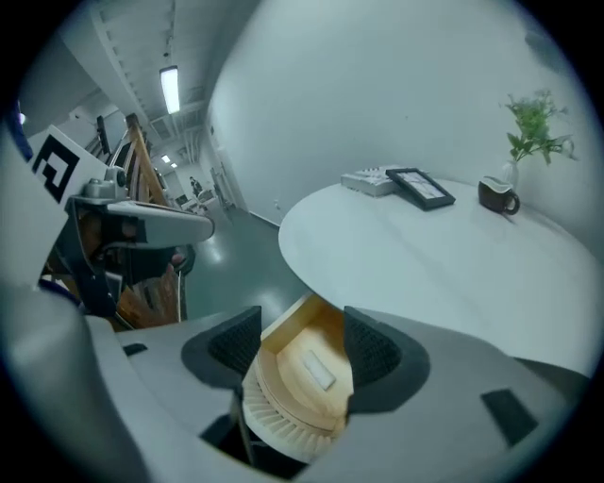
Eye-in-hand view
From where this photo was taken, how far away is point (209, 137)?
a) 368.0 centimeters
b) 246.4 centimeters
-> b)
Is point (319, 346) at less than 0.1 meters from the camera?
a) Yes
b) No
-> b)
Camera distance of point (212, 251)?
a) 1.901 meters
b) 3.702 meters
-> a)
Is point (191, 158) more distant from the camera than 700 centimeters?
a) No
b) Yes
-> a)
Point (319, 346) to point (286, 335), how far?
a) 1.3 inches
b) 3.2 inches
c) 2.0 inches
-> b)
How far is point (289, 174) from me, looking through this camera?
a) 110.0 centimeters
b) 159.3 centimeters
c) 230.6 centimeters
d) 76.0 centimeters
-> a)
